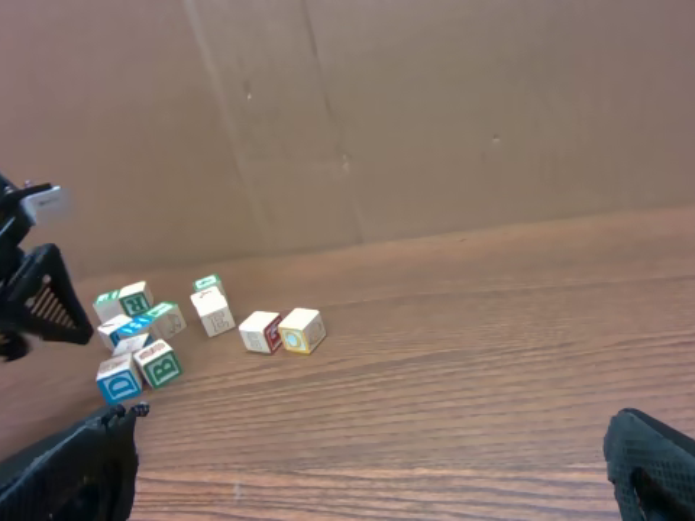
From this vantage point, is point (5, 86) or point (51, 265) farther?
point (5, 86)

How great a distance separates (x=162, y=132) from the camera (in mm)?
661

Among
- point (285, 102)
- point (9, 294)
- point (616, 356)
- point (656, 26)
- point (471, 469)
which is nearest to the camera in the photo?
point (471, 469)

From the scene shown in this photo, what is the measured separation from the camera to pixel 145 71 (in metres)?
0.625

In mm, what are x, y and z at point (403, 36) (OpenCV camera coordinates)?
(64, -253, 526)

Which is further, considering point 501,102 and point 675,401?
point 501,102

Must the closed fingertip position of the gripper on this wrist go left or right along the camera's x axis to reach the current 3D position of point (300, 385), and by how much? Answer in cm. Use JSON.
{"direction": "left", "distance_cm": 4.6}

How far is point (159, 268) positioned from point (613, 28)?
70.4 cm

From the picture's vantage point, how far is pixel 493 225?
0.604 metres

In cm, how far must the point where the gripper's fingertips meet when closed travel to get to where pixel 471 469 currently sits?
22.7

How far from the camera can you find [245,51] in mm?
578

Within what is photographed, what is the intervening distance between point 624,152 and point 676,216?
0.094m

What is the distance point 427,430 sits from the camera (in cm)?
32.6

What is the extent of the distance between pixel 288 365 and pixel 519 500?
236 millimetres

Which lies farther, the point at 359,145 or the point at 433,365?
the point at 359,145

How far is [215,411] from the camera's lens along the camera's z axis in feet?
1.324

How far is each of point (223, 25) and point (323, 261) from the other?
0.312 m

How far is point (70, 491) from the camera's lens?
0.074 metres

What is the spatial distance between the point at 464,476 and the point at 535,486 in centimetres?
4.2

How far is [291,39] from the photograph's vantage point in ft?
1.829

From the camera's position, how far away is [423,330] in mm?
434

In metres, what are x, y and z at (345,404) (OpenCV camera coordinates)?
(-0.001, 0.114, 0.372)

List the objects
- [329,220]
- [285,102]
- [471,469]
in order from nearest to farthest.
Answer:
[471,469], [285,102], [329,220]

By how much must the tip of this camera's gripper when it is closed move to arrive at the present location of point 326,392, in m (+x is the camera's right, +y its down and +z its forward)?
(-0.023, 0.074, 0.294)

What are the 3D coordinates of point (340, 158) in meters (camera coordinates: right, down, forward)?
(-0.007, -0.132, 0.611)

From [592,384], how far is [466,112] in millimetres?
348

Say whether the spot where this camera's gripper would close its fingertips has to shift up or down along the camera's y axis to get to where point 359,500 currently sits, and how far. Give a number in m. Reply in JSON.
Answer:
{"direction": "down", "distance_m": 0.114}
